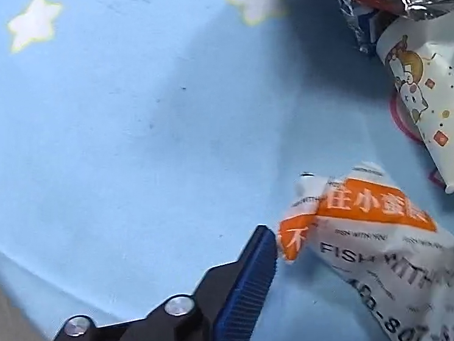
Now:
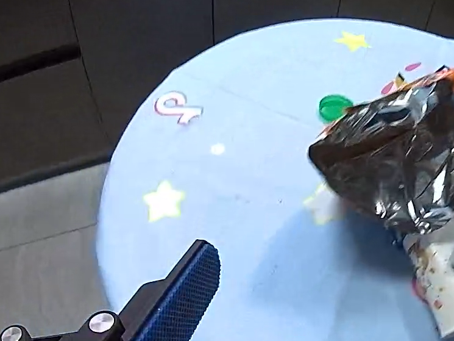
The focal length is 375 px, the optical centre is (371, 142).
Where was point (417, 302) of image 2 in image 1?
[402, 138]
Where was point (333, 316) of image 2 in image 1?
[274, 162]
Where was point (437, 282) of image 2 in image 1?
[439, 102]
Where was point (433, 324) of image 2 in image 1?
[429, 173]
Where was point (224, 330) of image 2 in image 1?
[109, 202]
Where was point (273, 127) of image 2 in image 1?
out of view
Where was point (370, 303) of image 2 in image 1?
[330, 138]
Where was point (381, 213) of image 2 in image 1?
out of view
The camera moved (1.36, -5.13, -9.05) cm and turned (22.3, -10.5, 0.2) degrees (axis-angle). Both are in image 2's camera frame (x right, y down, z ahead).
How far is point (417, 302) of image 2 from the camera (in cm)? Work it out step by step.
Match in image 1: (402, 138)
Lens distortion: too large to triangulate
Depth ≈ 26.1 cm
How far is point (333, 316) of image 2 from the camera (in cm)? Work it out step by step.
Match in image 1: (274, 162)
Lens distortion: too large to triangulate
Depth ≈ 24.2 cm
